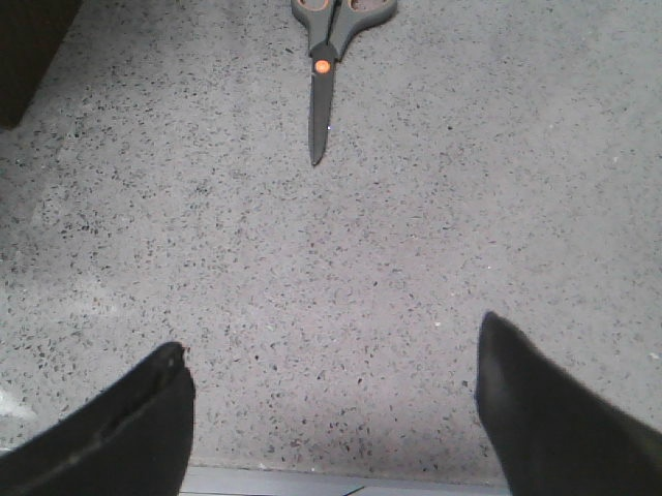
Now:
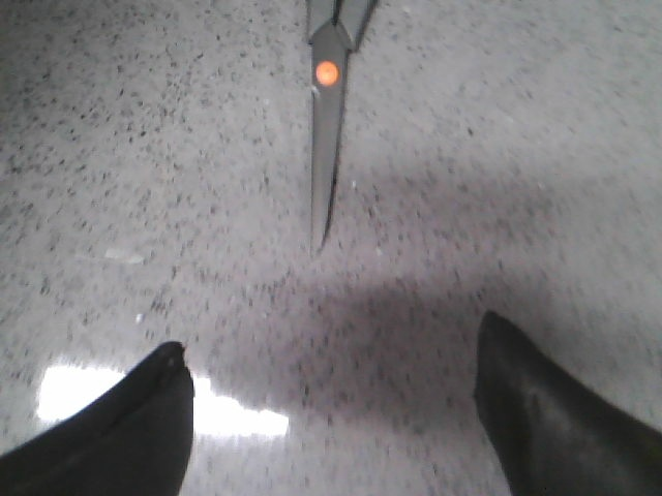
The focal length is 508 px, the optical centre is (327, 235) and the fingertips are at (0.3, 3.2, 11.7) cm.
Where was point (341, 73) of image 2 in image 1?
[331, 69]
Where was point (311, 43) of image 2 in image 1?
[311, 56]
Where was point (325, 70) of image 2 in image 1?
[321, 64]
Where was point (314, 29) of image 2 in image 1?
[313, 45]
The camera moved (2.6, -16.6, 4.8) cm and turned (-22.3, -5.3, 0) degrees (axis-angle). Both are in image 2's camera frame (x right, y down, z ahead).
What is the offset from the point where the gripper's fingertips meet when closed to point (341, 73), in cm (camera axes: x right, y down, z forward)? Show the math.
Match in image 1: (331, 69)
Lens distortion: small
Corrected for the turn = (331, 69) rotated by (22.3, 5.3, 0) degrees = (386, -199)
Disparity in y = -199 - 73 = -272 px
Pixels from centre = -199 - 235 = -434 px
Depth = (focal length * move down - pixels from centre * move ahead) / disparity = (508 * (-16.6) - (-434) * 4.8) / (-272) = (-8432.8 - (-2083.2)) / (-272) = -6349.6 / (-272) = 23.3 cm
Right of the camera = (x - centre x) * depth / focal length = (341 - 327) * 23.3 / 508 = 0.6 cm
Down from the camera = (y - centre y) * depth / focal length = (73 - 235) * 23.3 / 508 = -7.4 cm
Offset = (right, down, depth) - fingertips = (0.6, -7.4, 23.3) - (0.3, 3.2, 11.7) = (0.3, -10.6, 11.6) cm
Would the fingertips close on that exact spot? no
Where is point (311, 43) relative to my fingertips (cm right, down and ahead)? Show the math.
Match in image 1: (311, 56)
Lens distortion: small
Corrected for the turn = (311, 56) rotated by (22.3, 5.3, 0) degrees = (361, -218)
Disparity in y = -218 - 43 = -261 px
Pixels from centre = -218 - 235 = -453 px
Depth = (focal length * move down - pixels from centre * move ahead) / disparity = (508 * (-16.6) - (-453) * 4.8) / (-261) = (-8432.8 - (-2174.4)) / (-261) = -6258.4 / (-261) = 24.0 cm
Right of the camera = (x - centre x) * depth / focal length = (311 - 327) * 24.0 / 508 = -0.8 cm
Down from the camera = (y - centre y) * depth / focal length = (43 - 235) * 24.0 / 508 = -9.1 cm
Offset = (right, down, depth) - fingertips = (-0.8, -9.1, 24.0) - (0.3, 3.2, 11.7) = (-1.1, -12.3, 12.3) cm
Would the fingertips close on that exact spot? no
